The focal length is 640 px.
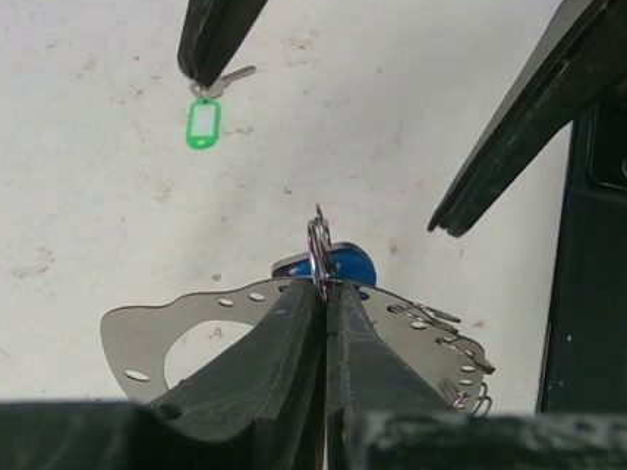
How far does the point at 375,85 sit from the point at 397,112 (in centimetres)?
3.3

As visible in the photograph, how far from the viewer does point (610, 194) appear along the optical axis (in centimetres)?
41.6

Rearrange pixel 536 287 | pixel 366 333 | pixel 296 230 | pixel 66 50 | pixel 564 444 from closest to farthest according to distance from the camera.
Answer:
1. pixel 564 444
2. pixel 366 333
3. pixel 536 287
4. pixel 296 230
5. pixel 66 50

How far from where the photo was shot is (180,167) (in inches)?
17.22

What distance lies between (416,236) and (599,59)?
27.6 cm

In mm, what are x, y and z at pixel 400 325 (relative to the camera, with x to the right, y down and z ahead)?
(22, 23, 161)

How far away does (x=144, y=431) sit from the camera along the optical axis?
0.039 meters

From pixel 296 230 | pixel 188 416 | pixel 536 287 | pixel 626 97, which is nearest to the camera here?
pixel 188 416

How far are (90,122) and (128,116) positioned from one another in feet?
0.089

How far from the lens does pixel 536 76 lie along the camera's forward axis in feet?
0.453

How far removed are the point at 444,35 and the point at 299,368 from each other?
472 millimetres

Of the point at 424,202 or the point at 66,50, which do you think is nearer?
the point at 424,202

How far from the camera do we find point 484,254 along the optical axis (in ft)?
1.286

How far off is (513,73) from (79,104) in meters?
0.333

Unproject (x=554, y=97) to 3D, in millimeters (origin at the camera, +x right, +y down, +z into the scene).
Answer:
(52, -30, 133)

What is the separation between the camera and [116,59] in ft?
1.664

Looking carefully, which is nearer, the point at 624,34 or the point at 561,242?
the point at 624,34

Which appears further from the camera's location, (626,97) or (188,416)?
(626,97)

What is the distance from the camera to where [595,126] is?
1.455 ft

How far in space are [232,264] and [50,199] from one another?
133 mm

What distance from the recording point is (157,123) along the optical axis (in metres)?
0.463

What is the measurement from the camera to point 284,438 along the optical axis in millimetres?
79

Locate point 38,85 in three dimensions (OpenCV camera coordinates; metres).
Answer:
(-0.208, -0.114, 0.490)
